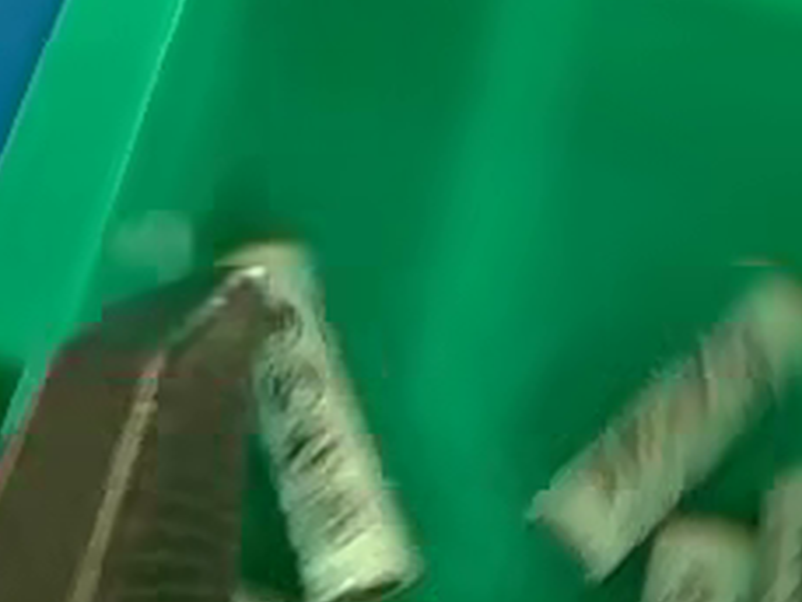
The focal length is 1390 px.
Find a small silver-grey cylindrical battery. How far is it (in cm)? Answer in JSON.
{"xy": [604, 505], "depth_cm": 18.0}
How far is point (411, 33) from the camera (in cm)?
21.6
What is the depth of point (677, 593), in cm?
17.9
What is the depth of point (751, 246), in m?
0.211
